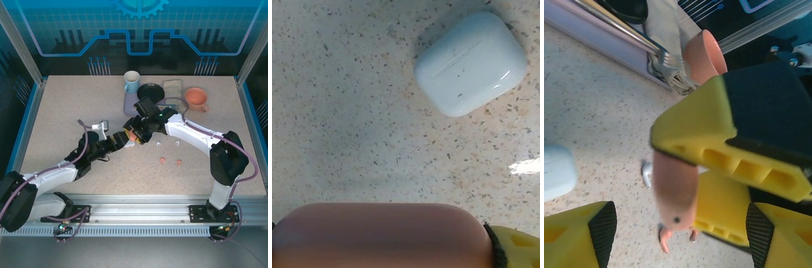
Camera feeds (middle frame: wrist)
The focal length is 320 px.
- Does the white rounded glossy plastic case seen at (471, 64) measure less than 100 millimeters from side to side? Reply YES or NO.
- YES
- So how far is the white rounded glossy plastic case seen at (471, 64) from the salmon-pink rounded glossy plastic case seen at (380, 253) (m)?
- Roughly 0.120 meters.
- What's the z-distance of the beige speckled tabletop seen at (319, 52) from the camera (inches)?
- That's 9.9 inches.
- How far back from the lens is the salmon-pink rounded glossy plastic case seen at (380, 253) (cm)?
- I'd say 7.0 centimeters.
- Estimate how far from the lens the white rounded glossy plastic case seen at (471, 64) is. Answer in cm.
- Close to 16.2 centimeters.
